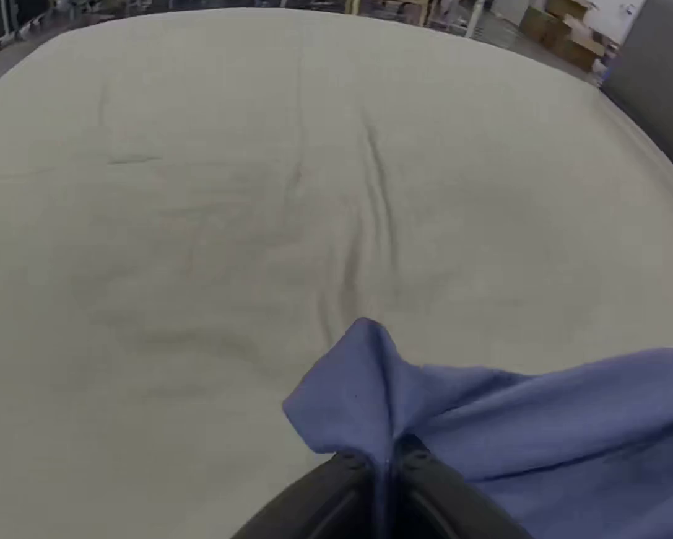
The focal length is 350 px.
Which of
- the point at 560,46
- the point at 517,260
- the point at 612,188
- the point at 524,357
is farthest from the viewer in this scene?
the point at 560,46

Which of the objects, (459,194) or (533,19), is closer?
(459,194)

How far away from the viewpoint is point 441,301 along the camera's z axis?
1.004 ft

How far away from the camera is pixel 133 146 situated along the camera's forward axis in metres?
0.40

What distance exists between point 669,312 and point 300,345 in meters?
0.49

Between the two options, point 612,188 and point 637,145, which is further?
point 637,145

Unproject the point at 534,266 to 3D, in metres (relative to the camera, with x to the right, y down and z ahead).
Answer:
(0.218, -0.006, 0.347)

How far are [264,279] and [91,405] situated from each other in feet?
0.58

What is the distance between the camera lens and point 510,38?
3.72 metres

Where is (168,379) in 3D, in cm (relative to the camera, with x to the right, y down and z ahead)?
(-12.7, 7.9, 23.7)

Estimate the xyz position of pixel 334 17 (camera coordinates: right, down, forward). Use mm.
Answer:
(-30, -743, 873)

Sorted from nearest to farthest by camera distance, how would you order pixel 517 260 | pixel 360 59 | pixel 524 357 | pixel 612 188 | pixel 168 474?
pixel 168 474 < pixel 524 357 < pixel 517 260 < pixel 612 188 < pixel 360 59

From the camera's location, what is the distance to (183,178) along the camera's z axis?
36.6 centimetres

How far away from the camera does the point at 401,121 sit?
492 millimetres

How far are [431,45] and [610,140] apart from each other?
52.8 centimetres

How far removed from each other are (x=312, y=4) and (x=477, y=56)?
3.00 metres

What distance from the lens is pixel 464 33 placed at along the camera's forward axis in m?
3.01

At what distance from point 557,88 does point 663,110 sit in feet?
1.30

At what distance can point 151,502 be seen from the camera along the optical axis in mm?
183

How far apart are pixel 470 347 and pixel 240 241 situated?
0.23 m

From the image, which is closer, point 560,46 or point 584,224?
point 584,224

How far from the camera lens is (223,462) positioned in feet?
0.68

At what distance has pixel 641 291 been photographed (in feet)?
1.15
